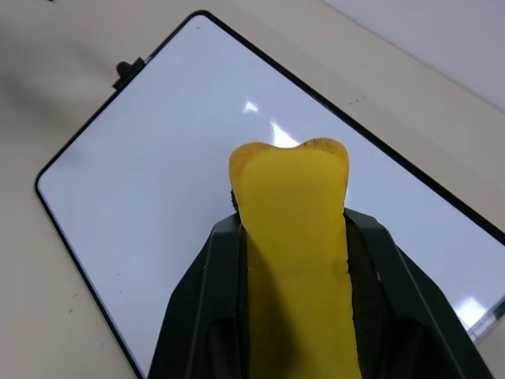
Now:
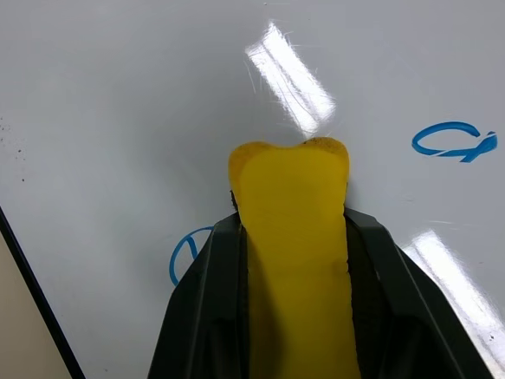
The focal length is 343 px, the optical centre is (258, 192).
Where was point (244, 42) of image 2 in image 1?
hidden
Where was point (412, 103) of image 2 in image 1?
hidden
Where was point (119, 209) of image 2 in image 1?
hidden
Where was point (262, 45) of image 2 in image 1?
hidden
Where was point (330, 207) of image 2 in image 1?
moved
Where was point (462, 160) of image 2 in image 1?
hidden
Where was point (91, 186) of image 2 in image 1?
[160, 284]
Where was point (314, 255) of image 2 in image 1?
moved
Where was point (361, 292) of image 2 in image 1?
on the gripper
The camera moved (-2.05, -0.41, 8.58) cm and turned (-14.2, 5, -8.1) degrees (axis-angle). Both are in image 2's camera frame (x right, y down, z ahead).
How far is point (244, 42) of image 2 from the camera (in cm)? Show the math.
Same point in image 1: hidden, so can't triangulate
Depth by eye ~ 12.4 cm
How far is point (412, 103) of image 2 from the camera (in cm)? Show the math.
Same point in image 1: hidden, so can't triangulate
Depth by eye ~ 11.4 cm
